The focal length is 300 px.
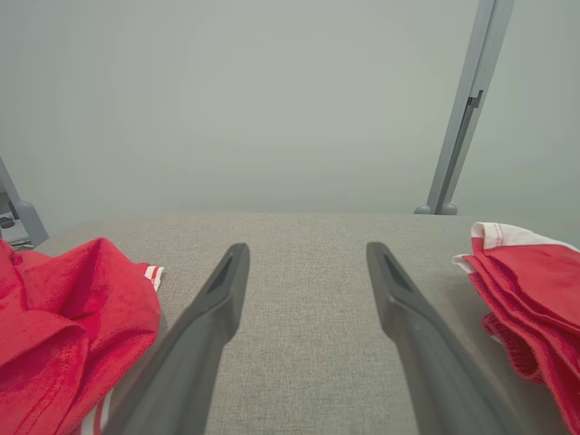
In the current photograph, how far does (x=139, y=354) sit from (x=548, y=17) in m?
0.811

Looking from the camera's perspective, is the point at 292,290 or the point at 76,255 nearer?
the point at 76,255

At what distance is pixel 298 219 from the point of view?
0.397 metres

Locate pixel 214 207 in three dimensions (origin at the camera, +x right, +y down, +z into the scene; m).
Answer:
(-0.180, -0.023, 0.732)

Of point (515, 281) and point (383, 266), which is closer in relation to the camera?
point (383, 266)

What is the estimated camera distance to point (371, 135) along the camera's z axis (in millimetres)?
634

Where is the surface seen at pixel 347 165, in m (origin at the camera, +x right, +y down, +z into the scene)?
(0.131, -0.118, 0.667)

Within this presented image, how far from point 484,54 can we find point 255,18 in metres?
0.442

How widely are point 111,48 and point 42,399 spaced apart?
61.8 centimetres

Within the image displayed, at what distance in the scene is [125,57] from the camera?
58.1cm

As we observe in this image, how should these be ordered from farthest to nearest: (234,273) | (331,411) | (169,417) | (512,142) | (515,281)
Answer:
(512,142) → (515,281) → (331,411) → (234,273) → (169,417)

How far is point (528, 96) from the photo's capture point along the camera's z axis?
583 millimetres

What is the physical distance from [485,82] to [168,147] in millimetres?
676

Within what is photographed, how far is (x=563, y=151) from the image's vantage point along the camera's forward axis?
0.631 metres

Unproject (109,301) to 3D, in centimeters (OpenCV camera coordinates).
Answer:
(-11.3, 5.3, 19.0)

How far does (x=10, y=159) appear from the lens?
690 mm

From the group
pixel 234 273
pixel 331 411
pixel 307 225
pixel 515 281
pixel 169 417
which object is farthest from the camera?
pixel 307 225

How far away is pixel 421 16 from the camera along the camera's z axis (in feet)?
1.720

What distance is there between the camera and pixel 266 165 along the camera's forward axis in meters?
0.675

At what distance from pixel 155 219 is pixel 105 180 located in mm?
392

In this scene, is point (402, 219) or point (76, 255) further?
point (402, 219)

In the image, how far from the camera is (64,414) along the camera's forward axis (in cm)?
15.1

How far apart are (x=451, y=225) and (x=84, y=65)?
706mm
